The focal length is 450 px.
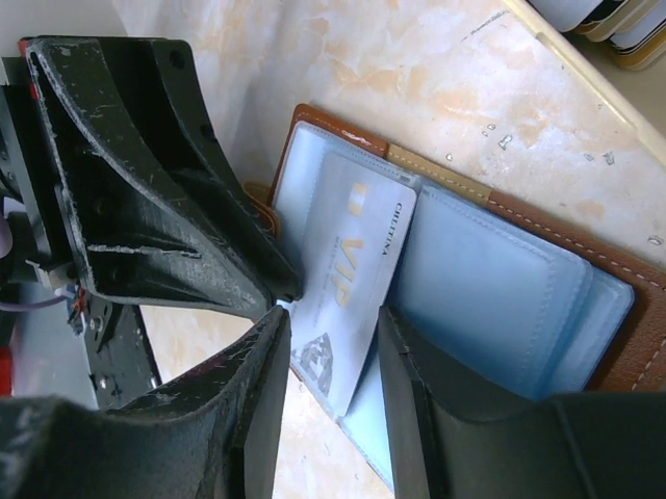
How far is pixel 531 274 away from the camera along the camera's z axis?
4.22 inches

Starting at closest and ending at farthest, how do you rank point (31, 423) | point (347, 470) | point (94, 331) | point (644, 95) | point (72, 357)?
point (31, 423) < point (644, 95) < point (347, 470) < point (94, 331) < point (72, 357)

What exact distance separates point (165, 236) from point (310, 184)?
61 mm

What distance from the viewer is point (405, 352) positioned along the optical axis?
102 millimetres

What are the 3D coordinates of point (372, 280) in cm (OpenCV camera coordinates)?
(1.3, 1.0, 15.2)

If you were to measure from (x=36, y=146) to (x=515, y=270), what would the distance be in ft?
0.588

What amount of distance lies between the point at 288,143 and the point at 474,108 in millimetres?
86

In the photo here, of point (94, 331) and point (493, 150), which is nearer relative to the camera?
point (493, 150)

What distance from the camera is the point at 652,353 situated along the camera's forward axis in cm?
9.2

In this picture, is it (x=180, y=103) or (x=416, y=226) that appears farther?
(x=180, y=103)

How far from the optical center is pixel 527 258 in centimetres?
10.9

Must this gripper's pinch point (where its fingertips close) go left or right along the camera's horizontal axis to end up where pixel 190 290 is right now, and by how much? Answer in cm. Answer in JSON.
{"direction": "left", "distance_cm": 5.9}

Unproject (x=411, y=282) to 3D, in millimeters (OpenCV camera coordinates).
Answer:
(25, 10, 140)

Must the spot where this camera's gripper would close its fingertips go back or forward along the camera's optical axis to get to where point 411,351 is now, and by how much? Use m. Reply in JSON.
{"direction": "back", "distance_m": 0.048}

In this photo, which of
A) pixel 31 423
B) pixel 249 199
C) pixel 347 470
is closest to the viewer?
pixel 31 423

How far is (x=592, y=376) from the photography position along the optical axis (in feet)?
0.328

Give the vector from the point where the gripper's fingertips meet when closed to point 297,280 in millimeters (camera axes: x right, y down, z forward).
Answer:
(-15, -9, 32)

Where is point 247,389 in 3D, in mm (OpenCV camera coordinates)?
(-16, 27, 86)

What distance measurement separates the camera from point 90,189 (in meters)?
0.179

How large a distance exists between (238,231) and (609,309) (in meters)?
0.136

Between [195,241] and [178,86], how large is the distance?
7.0 cm

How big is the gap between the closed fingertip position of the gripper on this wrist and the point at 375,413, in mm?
37

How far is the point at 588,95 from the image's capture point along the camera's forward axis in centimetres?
11.0

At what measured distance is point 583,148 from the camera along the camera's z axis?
0.111 meters

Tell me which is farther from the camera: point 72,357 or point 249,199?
point 72,357

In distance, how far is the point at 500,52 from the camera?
0.128 metres

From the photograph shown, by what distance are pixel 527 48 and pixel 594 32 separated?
33 millimetres
